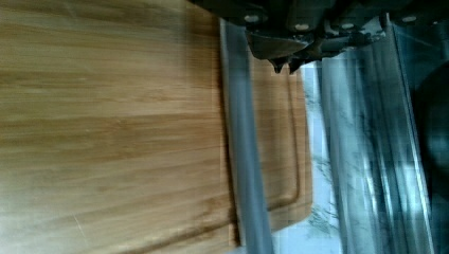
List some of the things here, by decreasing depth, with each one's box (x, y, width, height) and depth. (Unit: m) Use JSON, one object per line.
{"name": "gray metal strip", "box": [321, 26, 113, 228], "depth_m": 0.319}
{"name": "gray metal strip", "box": [220, 20, 54, 234], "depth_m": 0.192}
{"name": "wooden cutting board", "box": [0, 0, 311, 254], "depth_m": 0.164}

